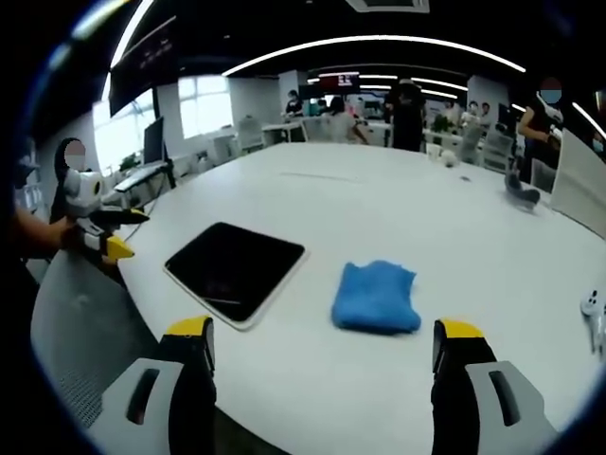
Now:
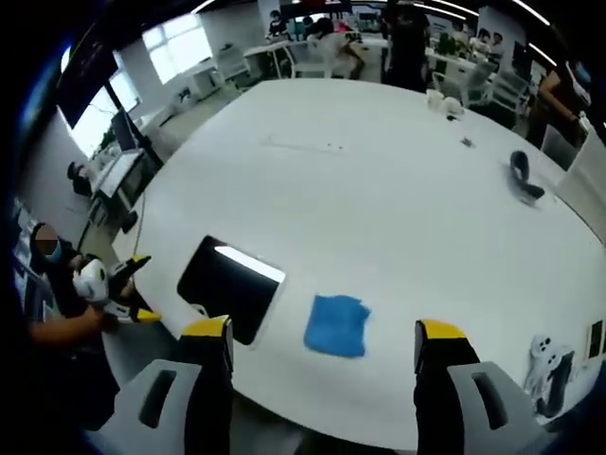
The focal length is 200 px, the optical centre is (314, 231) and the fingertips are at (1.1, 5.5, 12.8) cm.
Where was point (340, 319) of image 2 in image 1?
[381, 284]
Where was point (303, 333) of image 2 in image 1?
[329, 308]
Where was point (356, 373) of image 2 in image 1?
[401, 356]
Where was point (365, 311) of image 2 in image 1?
[409, 274]
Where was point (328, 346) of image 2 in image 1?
[365, 318]
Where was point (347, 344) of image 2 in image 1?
[394, 313]
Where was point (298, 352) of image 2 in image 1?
[320, 331]
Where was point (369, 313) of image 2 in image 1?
[414, 277]
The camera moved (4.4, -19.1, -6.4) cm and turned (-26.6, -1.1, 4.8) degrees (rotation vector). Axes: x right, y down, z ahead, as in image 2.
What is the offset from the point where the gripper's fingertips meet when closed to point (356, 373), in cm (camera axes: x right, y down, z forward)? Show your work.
In image 1: (401, 356)
Lens distortion: too large to triangulate
Depth ≈ 25.8 cm
Right of the camera ≈ 6.8 cm
Down from the camera ≈ 23.1 cm
From the fingertips = (right, down, depth) − fingertips = (6.8, 23.1, 25.8) − (1.1, 5.5, 12.8) = (5.7, 17.6, 13.0) cm
Between the fingers? no
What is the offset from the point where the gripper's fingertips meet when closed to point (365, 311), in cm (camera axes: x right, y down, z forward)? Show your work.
In image 1: (409, 274)
Lens distortion: small
With the camera's turn undone = (409, 274) rotated by (26.6, 1.1, -4.8) degrees = (415, 171)
Disparity in y = 171 − 311 = -140 px
Pixels from centre = 171 − 231 = -60 px
Depth = (focal length × move down − pixels from centre × move ahead) ÷ disparity = (200 × (-19.1) − (-60) × (-6.4)) ÷ (-140) = (-3820 − 384) ÷ (-140) = -4204 ÷ (-140) = 30.0 cm
Right of the camera ≈ 8.2 cm
Down from the camera ≈ 13.1 cm
From the fingertips = (right, down, depth) − fingertips = (8.2, 13.1, 30.0) − (1.1, 5.5, 12.8) = (7.1, 7.6, 17.2) cm
Between the fingers? no
